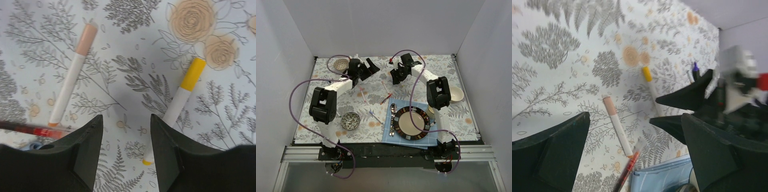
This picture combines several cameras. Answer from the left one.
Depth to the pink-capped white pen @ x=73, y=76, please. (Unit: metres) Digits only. 0.175
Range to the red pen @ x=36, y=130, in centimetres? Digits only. 19.0
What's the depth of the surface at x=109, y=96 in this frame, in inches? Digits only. 6.8
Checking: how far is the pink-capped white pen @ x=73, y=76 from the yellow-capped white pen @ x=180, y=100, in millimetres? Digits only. 117
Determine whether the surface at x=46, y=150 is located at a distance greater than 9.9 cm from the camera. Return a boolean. False
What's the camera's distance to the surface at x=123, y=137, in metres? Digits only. 0.181
